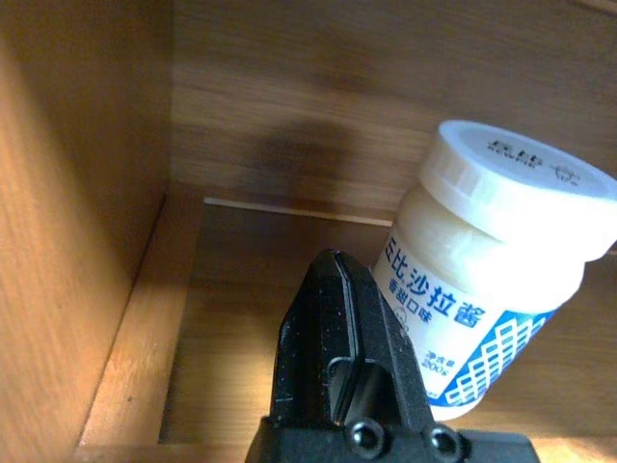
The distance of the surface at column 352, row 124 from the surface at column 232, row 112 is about 71 mm.
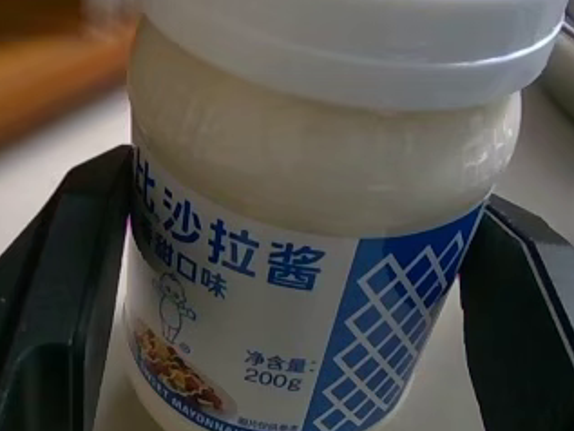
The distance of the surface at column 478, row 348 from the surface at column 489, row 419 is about 10 mm.
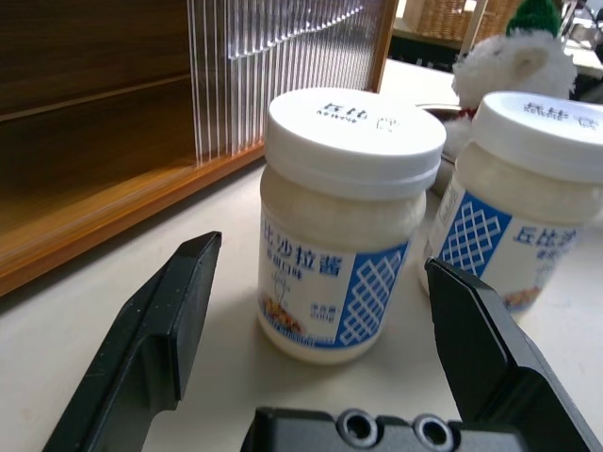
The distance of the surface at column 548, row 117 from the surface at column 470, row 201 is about 43 mm.
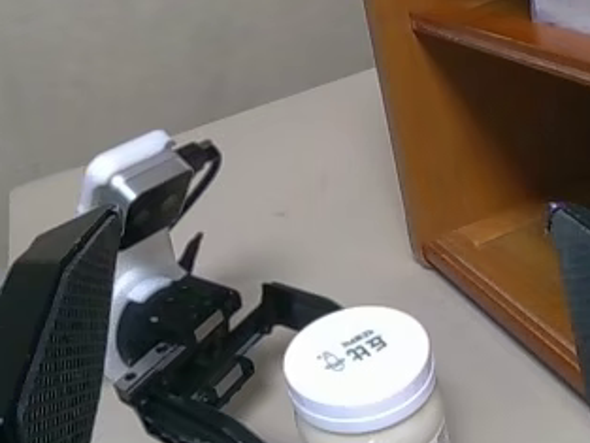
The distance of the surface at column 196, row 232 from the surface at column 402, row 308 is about 171 mm.
